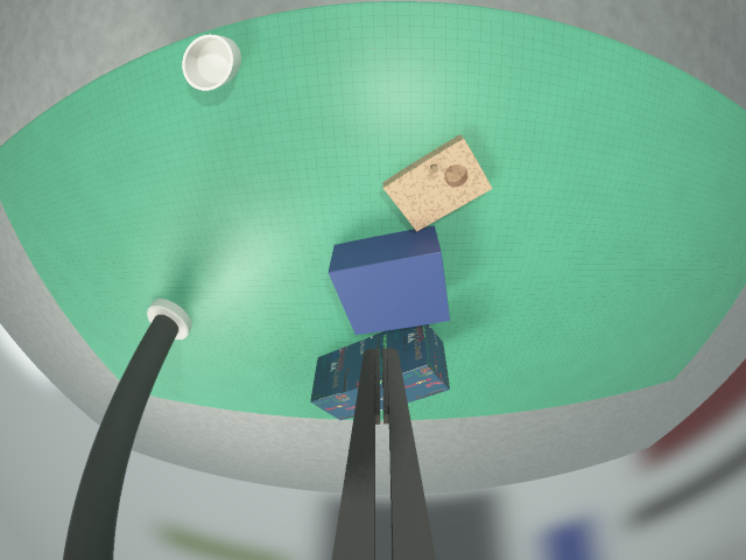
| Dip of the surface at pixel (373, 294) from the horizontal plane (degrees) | 0 |
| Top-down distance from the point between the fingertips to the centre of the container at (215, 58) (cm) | 19.9 |
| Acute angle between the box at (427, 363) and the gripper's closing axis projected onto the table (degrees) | 32 |
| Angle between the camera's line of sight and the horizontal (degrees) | 50 |
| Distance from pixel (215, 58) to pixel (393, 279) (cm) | 31.4 |
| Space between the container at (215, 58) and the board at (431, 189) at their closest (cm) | 19.9 |
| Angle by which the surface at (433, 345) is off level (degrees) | 90 |
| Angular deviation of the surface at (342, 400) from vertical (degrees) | 89 |
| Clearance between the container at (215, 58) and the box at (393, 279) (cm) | 23.1 |
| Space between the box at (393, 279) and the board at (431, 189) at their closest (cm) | 0.6 |
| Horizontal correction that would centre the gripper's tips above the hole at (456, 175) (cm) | 8.4 |
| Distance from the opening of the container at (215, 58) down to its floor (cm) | 2.3 |
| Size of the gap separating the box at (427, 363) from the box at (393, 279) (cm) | 4.0 |
